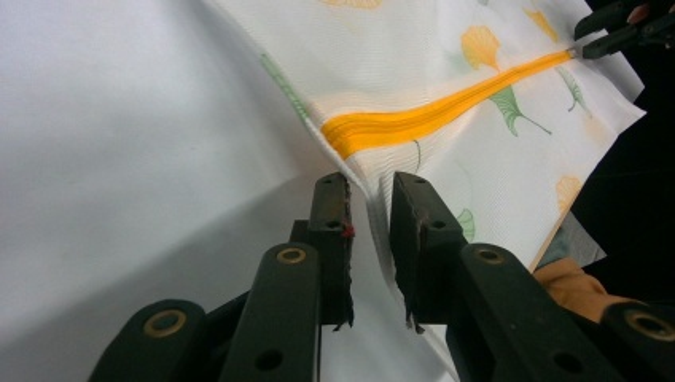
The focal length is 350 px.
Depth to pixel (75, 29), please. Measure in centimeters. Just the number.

10.1

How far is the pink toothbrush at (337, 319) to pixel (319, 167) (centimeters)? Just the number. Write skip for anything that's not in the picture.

skip

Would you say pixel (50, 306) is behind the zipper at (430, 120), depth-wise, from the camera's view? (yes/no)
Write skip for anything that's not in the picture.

no

